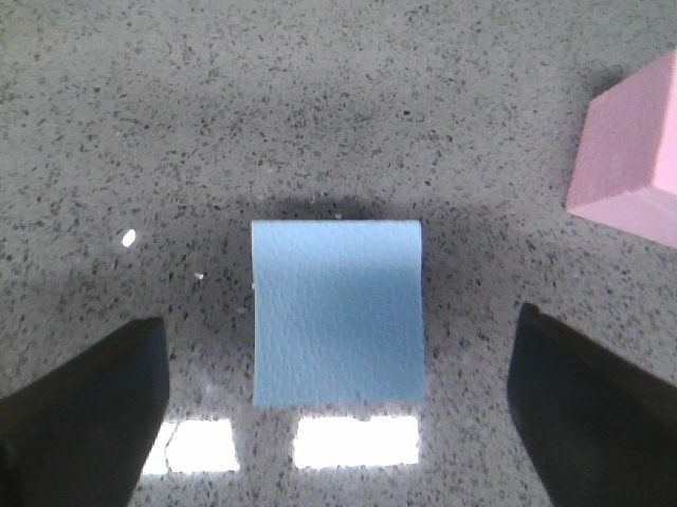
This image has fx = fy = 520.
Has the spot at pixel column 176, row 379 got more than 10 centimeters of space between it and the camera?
yes
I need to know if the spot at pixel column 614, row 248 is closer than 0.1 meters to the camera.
no
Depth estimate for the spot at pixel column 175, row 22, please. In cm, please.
24.7 centimeters
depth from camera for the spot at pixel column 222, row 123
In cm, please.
24.2 centimeters
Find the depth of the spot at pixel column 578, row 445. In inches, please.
3.2 inches
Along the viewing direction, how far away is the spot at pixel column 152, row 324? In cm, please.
9.5 centimeters
